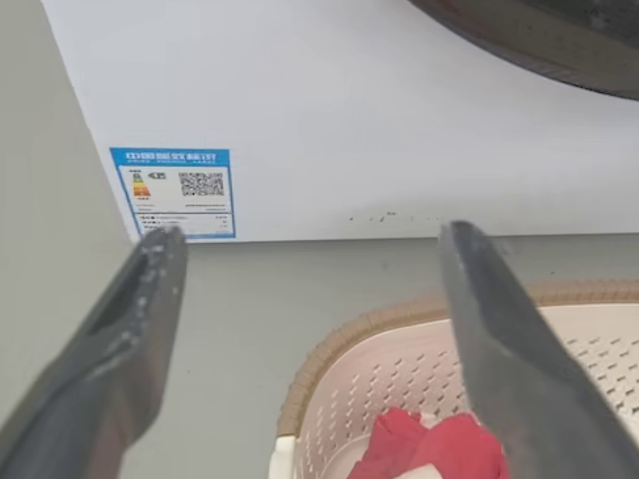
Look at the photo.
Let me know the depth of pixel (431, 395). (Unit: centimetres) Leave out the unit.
39.7
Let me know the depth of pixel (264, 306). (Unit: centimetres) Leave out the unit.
48.6
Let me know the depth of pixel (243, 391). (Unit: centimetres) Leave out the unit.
45.3
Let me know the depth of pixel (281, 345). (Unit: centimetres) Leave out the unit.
46.9
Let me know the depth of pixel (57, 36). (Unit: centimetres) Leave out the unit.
29.3
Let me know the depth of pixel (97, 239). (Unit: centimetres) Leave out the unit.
51.9
